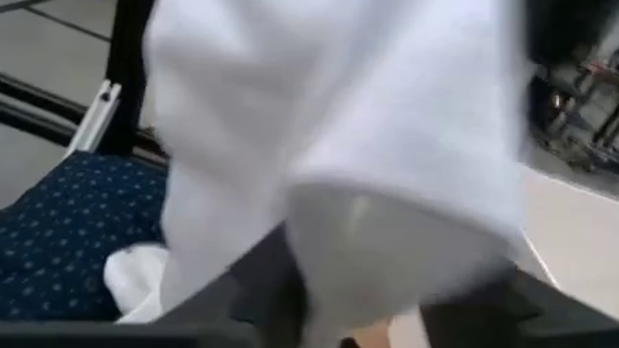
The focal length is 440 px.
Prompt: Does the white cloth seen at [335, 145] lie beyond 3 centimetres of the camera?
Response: yep

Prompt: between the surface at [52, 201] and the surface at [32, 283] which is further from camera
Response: the surface at [52, 201]

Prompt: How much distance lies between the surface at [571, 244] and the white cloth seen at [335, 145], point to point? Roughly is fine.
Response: 47 centimetres

